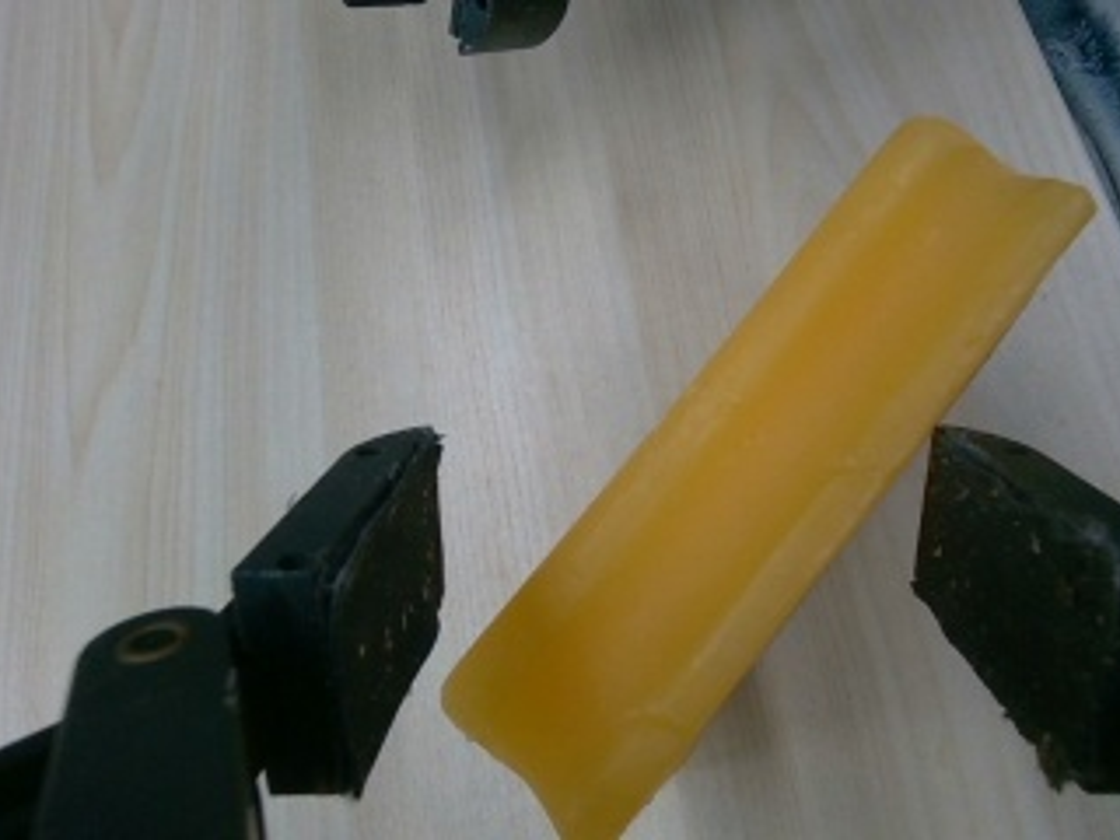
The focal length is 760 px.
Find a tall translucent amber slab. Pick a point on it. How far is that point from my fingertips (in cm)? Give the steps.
Where the fingertips would meet: at (684, 471), depth ~ 11.4 cm
Tall translucent amber slab: at (607, 663), depth ~ 9.3 cm
Ahead = object depth - fingertip depth = 9.3 - 11.4 = -2.1 cm
Right of the fingertips ~ -1.1 cm
Down from the fingertips ~ 2.2 cm
Distance = sqrt(ahead**2 + right**2 + down**2) = sqrt((-2.1)**2 + (-1.1)**2 + 2.2**2) = 3.2 cm
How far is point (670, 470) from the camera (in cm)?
9.9
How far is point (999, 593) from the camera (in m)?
0.083
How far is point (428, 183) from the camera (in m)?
0.205
